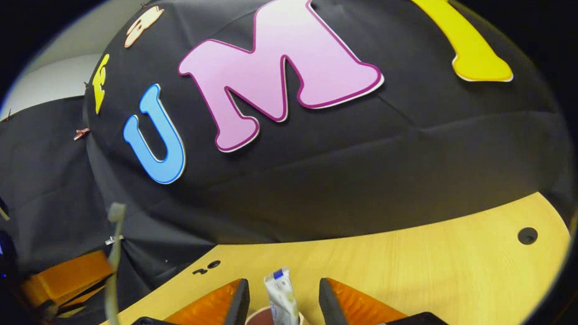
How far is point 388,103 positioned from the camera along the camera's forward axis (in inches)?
10.98

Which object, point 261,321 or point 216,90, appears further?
point 216,90

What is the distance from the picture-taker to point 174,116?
1.428 feet

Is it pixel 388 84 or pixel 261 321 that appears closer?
pixel 261 321

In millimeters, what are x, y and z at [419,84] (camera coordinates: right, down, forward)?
(205, -151, 246)

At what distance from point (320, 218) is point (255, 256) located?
0.258 meters

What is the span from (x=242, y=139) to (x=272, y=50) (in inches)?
8.21

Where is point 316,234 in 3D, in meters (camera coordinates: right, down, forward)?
(0.072, 0.206, 0.476)

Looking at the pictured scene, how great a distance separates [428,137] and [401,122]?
5.6 centimetres

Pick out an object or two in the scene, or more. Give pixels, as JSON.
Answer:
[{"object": "desktop", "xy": [441, 274]}]

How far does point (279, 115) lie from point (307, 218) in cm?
26.8

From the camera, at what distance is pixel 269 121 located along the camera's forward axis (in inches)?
14.21

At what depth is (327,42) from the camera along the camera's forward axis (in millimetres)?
273

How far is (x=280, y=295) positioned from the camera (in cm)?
16.3

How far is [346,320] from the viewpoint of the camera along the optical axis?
0.228 feet

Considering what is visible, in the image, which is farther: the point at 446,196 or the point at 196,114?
the point at 196,114

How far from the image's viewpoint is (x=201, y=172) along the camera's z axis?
0.479 m

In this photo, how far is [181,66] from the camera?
1.251 ft
